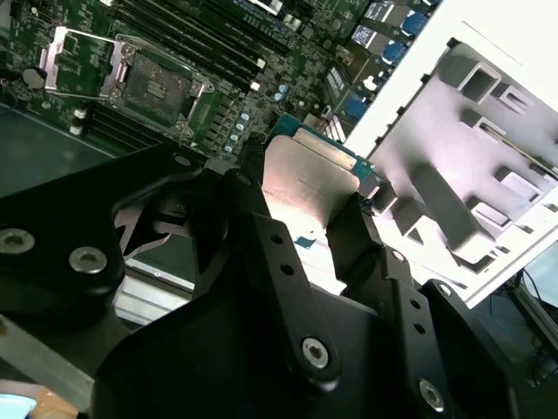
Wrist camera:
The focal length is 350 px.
Input: How far is the cpu located at 309,179 from me, looking through this camera?
Output: 14.6 cm.
Input: Given the surface at 417,66 and the dark square motherboard socket located at 161,83, return the one farther from the camera.
Output: The more distant is the dark square motherboard socket located at 161,83.
Input: How far is it from the dark square motherboard socket located at 161,83 over to the surface at 184,331?
Output: Somewhere around 33.7 cm.
Input: Please estimate how far the cpu located at 309,179 lies from the surface at 548,97.
Output: Roughly 36.8 cm in a straight line.
Input: Quick one: depth of the surface at 548,97?
Output: Roughly 36.5 cm.
Input: If you measured straight from the surface at 192,263 to the surface at 51,123 with a ruler, what would you get?
Output: Best guess: 23.1 cm.
Input: The surface at 192,263 vs the surface at 153,115: is the first one farther from the camera?
Output: No.
Input: Estimate the distance between the camera and the surface at 51,123.
Output: Roughly 37.6 cm from the viewpoint.
